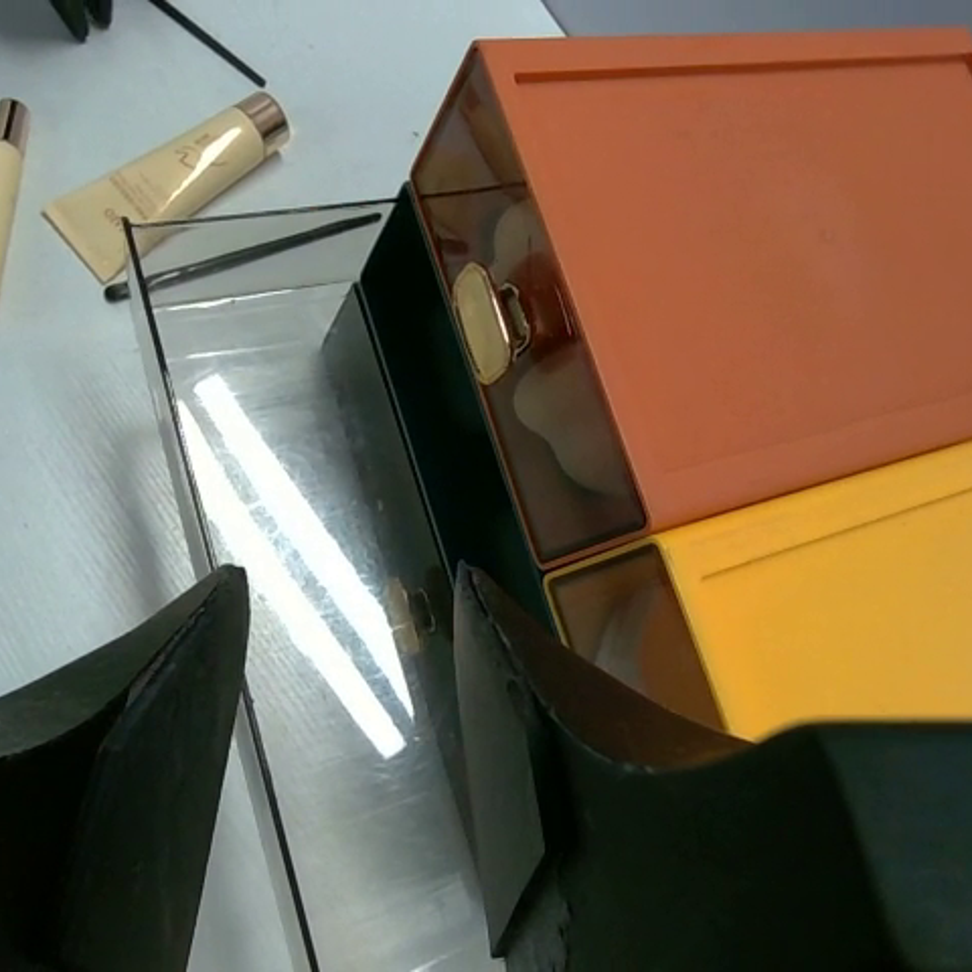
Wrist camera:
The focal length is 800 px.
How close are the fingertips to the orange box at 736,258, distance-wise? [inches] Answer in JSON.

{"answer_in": 7.4}

